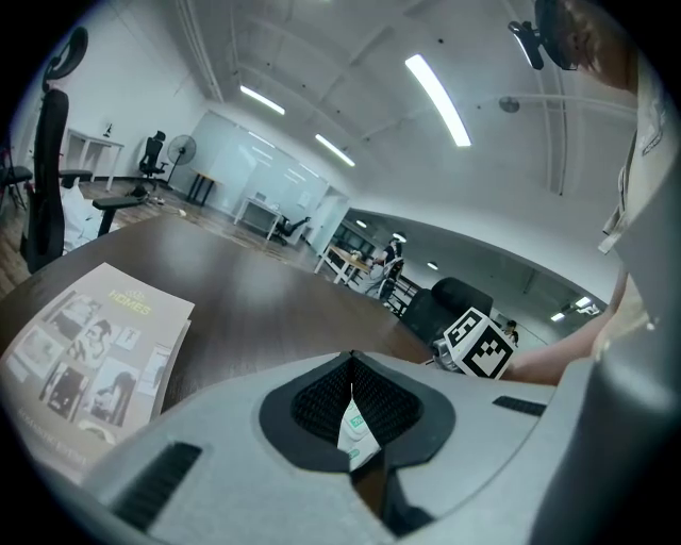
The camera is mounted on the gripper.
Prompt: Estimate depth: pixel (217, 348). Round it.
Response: The camera is 18 centimeters from pixel (217, 348).

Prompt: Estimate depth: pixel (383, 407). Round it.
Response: The camera is 7 centimeters from pixel (383, 407).

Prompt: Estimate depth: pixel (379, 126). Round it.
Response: The camera is 286 centimeters from pixel (379, 126).

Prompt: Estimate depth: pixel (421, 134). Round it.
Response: The camera is 246 centimeters from pixel (421, 134).

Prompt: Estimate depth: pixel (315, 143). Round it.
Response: The camera is 390 centimeters from pixel (315, 143).

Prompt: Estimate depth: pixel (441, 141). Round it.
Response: The camera is 235 centimeters from pixel (441, 141).

